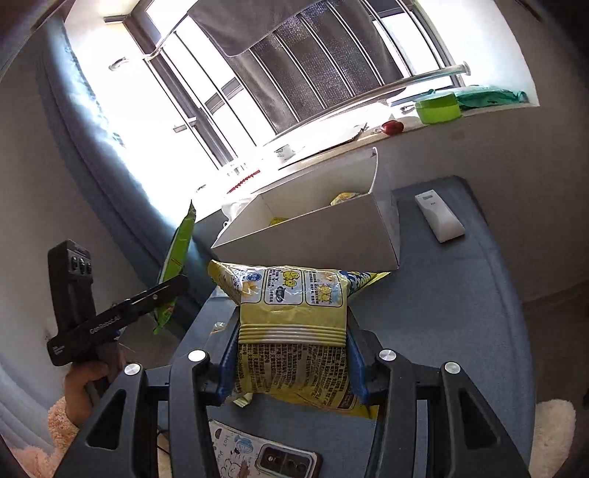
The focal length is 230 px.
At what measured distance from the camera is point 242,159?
1015 millimetres

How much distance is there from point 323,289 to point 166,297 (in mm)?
154

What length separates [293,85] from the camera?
714 mm

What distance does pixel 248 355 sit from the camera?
0.086 meters

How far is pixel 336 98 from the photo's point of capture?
70.8cm

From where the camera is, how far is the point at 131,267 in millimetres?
888

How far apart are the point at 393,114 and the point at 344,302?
2.305 feet

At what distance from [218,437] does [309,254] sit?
0.269 metres

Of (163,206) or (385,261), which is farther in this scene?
(163,206)

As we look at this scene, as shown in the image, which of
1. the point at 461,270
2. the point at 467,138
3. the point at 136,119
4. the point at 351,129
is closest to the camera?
the point at 461,270

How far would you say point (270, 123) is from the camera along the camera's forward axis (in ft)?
2.835

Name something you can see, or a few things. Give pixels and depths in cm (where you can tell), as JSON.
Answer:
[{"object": "blue-covered table", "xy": [460, 313], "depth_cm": 18.1}, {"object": "white box", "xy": [313, 239], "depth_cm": 29.0}, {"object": "green bowl", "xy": [438, 107], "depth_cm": 28.9}, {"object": "phone", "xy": [287, 460]}, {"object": "white remote", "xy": [440, 217], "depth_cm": 26.5}, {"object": "yellow snack bag", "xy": [295, 294], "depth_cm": 10.0}]

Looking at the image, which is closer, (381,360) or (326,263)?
(381,360)

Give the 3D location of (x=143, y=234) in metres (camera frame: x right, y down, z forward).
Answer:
(-0.501, -0.067, 0.657)

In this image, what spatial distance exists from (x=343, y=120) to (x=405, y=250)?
0.697m

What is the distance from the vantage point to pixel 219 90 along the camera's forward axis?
2.565 feet

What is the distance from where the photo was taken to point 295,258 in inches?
12.71

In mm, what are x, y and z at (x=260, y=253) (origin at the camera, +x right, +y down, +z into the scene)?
(-45, 0, 340)
